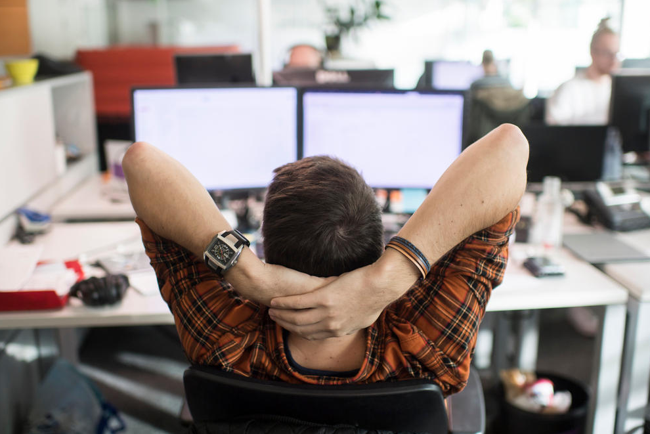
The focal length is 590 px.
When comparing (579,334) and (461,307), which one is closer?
(461,307)

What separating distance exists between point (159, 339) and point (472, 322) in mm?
2203

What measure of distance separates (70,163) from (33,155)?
58cm

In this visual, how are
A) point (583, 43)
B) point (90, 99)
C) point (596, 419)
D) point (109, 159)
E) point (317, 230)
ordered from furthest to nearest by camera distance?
point (583, 43) > point (90, 99) > point (109, 159) > point (596, 419) > point (317, 230)

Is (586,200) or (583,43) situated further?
(583,43)

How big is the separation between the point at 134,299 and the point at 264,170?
0.71 metres

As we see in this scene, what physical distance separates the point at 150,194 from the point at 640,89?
86.1 inches

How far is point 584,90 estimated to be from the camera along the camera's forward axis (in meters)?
3.26

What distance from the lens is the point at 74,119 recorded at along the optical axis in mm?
2955

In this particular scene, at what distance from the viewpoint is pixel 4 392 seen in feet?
5.93

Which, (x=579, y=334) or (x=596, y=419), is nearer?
(x=596, y=419)

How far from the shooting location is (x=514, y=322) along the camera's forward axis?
102 inches

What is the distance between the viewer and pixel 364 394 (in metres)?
0.76

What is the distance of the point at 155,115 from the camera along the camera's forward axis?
191 centimetres

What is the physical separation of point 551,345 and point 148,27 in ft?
21.1

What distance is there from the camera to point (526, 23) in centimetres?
758

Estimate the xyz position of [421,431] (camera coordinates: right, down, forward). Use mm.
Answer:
(136, 302, 831)

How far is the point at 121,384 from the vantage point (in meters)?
2.43

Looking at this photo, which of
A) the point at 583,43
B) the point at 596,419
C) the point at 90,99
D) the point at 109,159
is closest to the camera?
the point at 596,419

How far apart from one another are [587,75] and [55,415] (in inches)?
123

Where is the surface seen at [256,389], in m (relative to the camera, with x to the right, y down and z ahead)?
(-0.09, 0.22, 0.77)

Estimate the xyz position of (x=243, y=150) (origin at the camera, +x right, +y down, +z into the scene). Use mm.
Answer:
(-269, -222, 1967)

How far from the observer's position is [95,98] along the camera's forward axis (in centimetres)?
486
